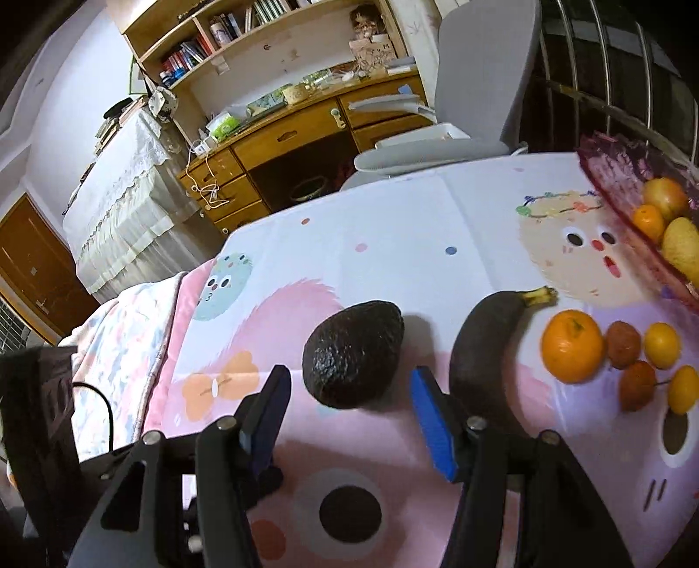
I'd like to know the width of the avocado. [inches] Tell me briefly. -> About 2.2 inches.
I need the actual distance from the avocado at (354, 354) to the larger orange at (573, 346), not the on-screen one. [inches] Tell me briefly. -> Just about 5.0 inches.
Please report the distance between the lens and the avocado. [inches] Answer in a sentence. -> I'd estimate 5.6 inches.
